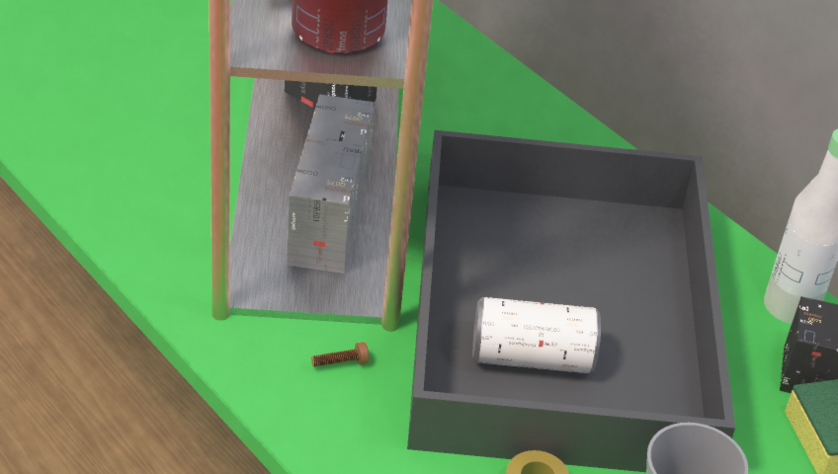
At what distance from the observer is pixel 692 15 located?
2.05 m

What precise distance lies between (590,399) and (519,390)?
0.07 metres

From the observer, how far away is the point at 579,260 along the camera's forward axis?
1725 mm

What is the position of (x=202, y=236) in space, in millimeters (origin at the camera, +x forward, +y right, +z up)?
(1709, -234, 1)

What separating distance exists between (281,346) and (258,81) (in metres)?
0.43

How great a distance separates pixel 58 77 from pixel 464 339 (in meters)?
0.63

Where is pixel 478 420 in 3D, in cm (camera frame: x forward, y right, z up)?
(147.7, 5.6, -17.1)

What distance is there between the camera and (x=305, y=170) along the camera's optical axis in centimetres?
163.4

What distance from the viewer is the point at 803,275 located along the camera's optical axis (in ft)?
5.37

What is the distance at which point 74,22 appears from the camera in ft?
6.50

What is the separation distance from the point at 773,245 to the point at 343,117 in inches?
27.25

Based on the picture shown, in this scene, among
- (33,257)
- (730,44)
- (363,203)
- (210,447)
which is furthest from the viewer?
(33,257)

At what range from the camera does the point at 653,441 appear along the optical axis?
1423mm

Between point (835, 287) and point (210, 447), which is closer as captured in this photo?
point (835, 287)

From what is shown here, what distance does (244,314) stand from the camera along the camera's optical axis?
1624 mm

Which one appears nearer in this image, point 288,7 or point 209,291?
point 288,7

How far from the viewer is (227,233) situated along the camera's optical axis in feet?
5.06

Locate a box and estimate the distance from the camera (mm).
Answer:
(330,184), 1621 mm
